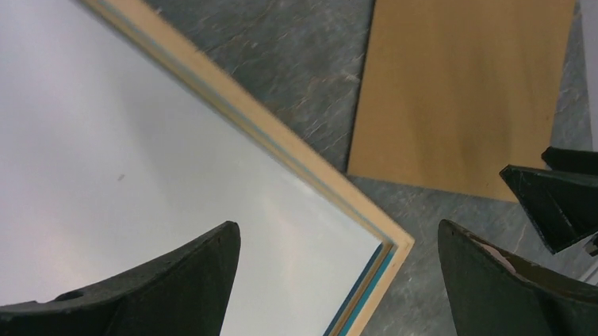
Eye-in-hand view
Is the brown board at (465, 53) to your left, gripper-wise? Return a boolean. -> False
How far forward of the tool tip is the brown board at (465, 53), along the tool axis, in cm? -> 25.3 cm along the approach axis.
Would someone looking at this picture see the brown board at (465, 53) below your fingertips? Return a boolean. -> False.
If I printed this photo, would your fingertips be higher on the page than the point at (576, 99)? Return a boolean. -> False.
